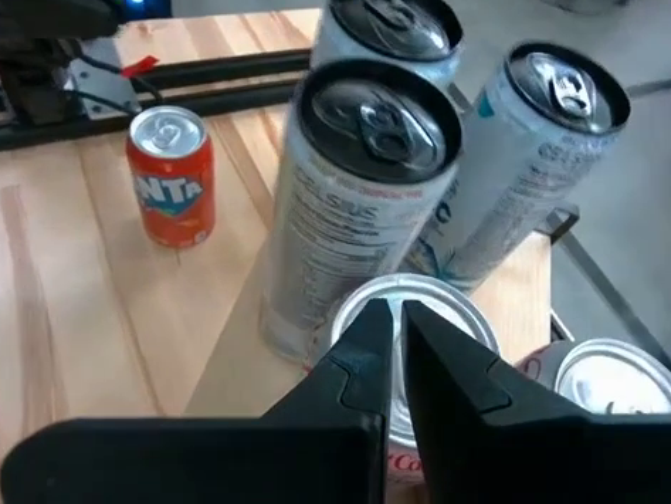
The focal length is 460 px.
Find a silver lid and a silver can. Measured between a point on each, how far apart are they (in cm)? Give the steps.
Silver lid: pixel (168, 132), depth ≈ 34.6 cm
Silver can: pixel (379, 27), depth ≈ 16.8 cm
Difference in the image plane ≈ 15.3 cm
Depth difference = 34.6 − 16.8 = 17.8 cm
Straight-line distance = √(difference in the image plane² + depth difference²) = √(15.3² + 17.8²) = 23.5 cm
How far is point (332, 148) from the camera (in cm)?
13.2
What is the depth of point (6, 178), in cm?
42.5
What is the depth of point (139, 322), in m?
0.383
